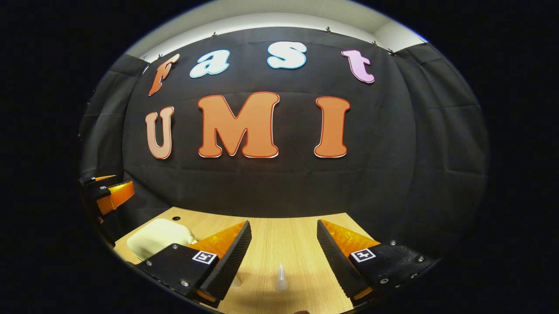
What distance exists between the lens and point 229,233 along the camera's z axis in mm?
114

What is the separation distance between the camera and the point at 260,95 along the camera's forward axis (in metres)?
0.521

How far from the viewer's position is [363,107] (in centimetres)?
55.6

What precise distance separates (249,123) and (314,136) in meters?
0.278

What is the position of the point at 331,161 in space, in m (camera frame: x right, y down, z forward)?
(0.238, 0.000, 0.614)

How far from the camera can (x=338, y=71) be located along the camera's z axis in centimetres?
50.5

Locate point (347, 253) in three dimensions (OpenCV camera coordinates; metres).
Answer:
(0.049, 0.076, 0.071)

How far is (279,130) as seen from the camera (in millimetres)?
564

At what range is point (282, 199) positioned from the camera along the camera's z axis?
656mm

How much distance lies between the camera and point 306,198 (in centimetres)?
66.1

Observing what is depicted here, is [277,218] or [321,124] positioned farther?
[277,218]

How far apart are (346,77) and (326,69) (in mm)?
109

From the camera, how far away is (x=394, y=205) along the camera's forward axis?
0.529 m

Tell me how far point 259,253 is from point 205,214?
1.420 feet

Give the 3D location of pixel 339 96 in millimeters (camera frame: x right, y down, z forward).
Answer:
(275, -339, 540)

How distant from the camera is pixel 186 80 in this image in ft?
1.557

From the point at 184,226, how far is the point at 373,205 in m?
0.912

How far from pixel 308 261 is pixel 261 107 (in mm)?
699

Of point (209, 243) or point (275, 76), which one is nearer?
point (209, 243)

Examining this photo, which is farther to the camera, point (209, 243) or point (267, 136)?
point (267, 136)

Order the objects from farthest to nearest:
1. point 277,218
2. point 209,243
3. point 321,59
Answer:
point 277,218 → point 321,59 → point 209,243

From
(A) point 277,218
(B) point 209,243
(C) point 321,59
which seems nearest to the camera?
(B) point 209,243

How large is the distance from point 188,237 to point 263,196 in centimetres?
40.9
